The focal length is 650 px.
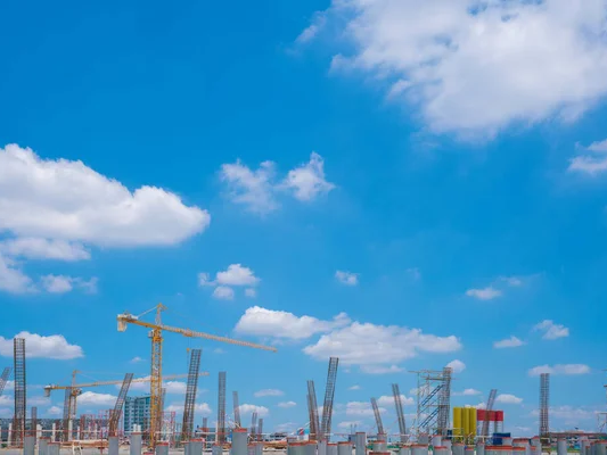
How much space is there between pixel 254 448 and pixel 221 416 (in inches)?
1212

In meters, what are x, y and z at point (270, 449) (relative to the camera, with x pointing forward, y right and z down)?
(68.84, -3.51, 23.64)

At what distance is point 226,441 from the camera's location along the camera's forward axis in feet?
226

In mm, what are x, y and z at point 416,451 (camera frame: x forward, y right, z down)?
(24378, 4225, 8393)

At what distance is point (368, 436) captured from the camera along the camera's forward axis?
6921 centimetres

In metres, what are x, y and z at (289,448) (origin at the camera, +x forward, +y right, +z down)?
(21.21, -0.45, 7.25)

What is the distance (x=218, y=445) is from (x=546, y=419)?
4495cm

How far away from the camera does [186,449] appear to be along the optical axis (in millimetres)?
32153

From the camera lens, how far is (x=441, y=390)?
68482mm

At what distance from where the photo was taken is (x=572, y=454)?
65.9m

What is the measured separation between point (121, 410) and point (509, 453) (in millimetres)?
61512

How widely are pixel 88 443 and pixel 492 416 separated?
153 ft

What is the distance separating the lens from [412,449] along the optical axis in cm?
2445

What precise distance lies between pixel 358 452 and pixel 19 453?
121 feet

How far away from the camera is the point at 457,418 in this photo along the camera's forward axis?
73.5 m

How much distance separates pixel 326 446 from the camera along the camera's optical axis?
119ft

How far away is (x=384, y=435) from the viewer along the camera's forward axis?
180ft
